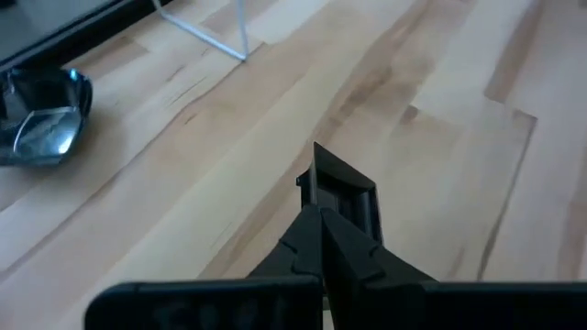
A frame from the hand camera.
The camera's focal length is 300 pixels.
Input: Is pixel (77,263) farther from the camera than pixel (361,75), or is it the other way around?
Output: pixel (361,75)
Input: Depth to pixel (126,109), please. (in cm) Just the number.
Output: 23.4
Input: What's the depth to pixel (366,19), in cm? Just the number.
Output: 29.5
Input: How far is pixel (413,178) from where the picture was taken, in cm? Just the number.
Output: 19.9
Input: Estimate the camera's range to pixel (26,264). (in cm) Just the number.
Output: 17.1
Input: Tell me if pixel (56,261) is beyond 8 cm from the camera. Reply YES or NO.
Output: YES.
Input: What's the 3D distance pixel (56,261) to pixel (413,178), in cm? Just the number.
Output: 22.5
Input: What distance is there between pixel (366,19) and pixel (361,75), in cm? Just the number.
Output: 8.3
